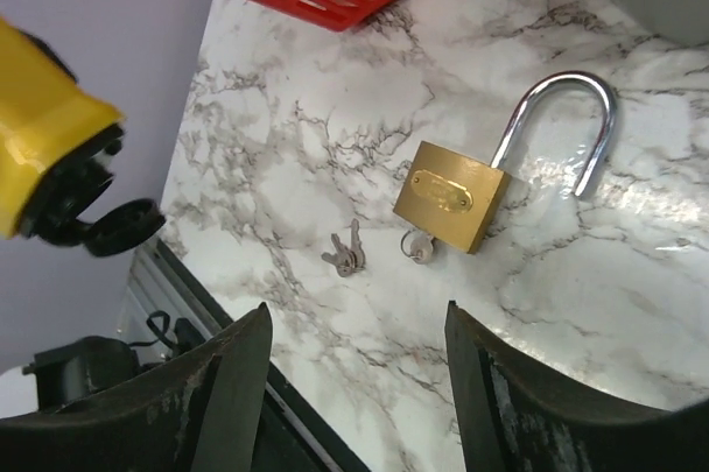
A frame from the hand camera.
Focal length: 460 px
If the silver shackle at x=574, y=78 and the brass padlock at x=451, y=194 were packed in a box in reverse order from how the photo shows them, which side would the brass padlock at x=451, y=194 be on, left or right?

Right.

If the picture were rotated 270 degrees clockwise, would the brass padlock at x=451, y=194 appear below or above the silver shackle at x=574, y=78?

Below.

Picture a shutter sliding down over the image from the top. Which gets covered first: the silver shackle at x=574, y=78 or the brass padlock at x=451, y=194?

The silver shackle.

